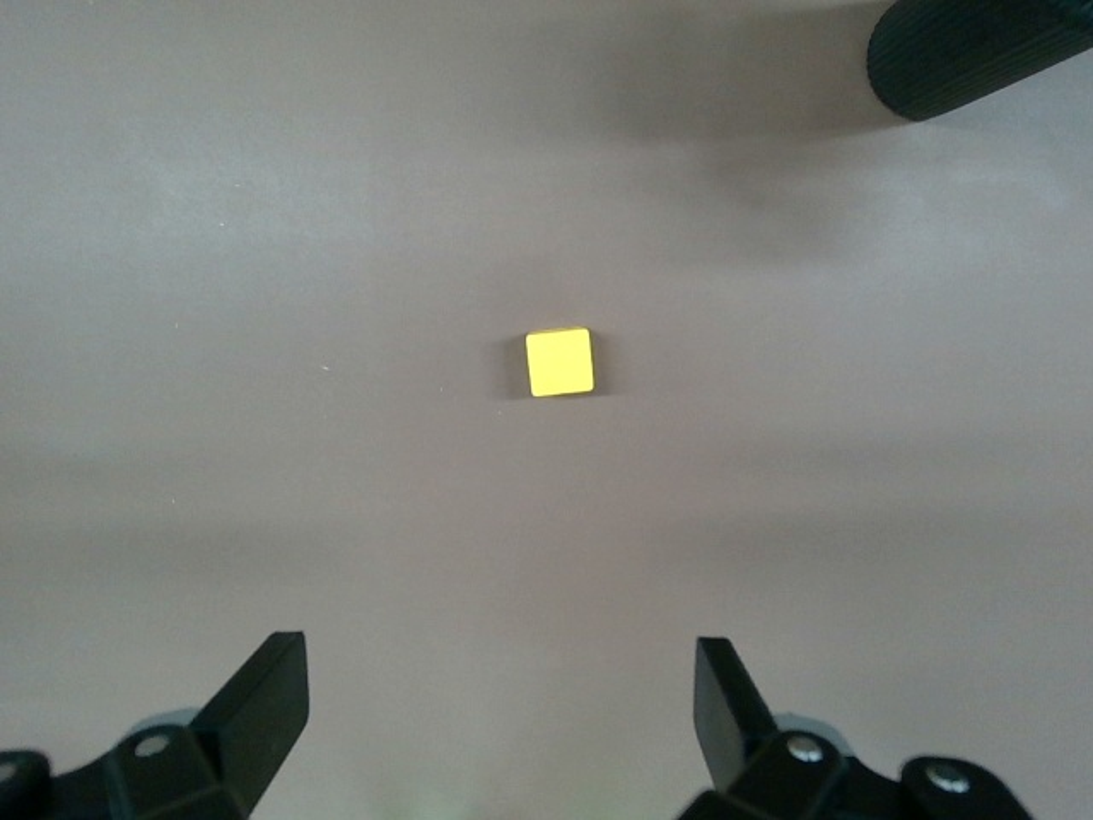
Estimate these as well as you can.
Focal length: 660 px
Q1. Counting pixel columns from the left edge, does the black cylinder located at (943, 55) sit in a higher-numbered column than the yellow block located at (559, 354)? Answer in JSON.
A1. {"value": "yes"}

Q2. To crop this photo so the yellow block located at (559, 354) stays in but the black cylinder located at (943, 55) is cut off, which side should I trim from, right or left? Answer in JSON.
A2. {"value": "right"}

